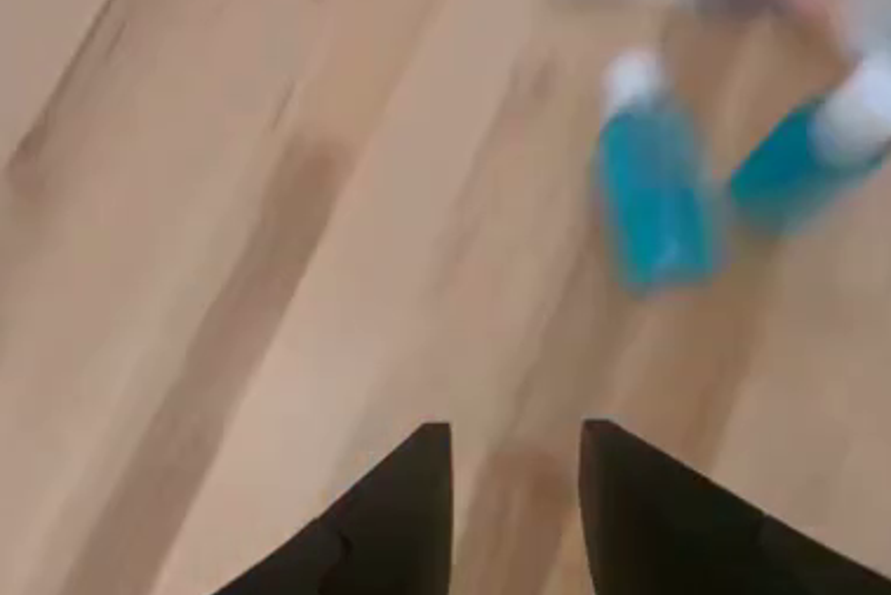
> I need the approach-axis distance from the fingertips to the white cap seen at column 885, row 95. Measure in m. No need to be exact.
0.14
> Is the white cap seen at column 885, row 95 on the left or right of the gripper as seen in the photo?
right
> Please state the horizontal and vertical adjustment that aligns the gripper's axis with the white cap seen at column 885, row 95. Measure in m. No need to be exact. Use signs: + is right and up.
(0.12, 0.04)
